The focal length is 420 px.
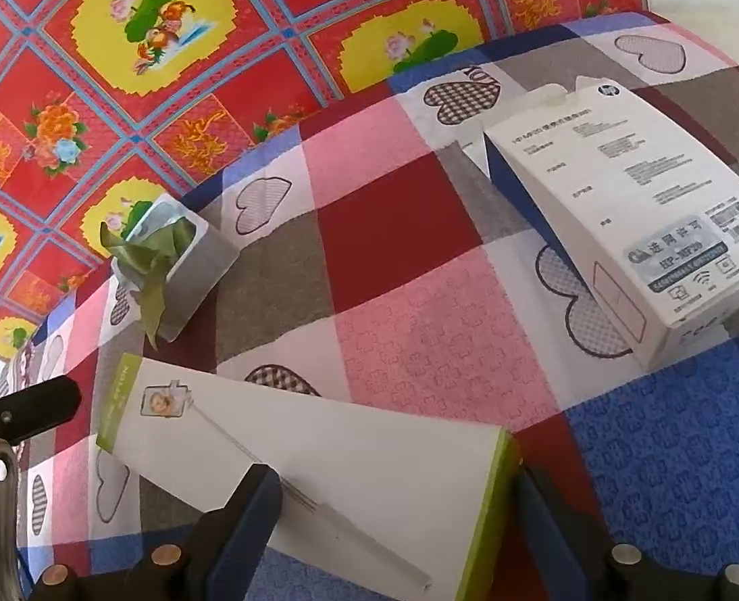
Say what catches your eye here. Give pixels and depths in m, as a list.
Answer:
- white printed carton (654, 206): 0.115 m
- long white-and-lime cardboard box (329, 477): 0.113 m

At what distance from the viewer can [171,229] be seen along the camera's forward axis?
0.28 meters

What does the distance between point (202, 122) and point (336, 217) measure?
168 millimetres

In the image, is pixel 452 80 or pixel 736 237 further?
pixel 452 80

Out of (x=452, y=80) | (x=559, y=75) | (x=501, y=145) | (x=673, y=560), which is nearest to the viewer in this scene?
(x=673, y=560)

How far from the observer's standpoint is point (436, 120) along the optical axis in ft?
0.77

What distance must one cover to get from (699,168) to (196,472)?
0.22 metres

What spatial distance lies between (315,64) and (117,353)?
0.26m

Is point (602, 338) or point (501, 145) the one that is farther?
point (501, 145)

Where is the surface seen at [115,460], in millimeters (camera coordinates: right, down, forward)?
(-167, 96, 220)

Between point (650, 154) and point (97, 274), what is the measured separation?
0.45 metres

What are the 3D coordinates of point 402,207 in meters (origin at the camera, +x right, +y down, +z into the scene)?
(0.016, -0.048, 0.208)

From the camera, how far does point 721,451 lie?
94 millimetres

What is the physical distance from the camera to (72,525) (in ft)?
0.71

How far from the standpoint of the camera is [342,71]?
0.945 feet

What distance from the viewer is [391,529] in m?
0.10

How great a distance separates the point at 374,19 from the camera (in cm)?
25.6

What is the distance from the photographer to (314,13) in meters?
0.24
